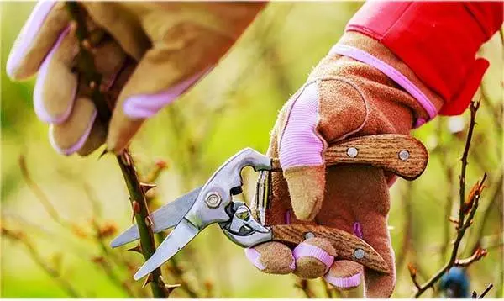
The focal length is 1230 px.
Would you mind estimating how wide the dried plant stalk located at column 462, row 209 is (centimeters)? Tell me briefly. Probably around 1.2cm.
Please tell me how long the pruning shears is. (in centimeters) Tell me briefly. It's about 19.4cm long.
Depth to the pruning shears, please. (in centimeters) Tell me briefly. Its depth is about 73.4cm.
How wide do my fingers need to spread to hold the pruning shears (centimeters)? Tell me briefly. That'd be about 5.7cm.
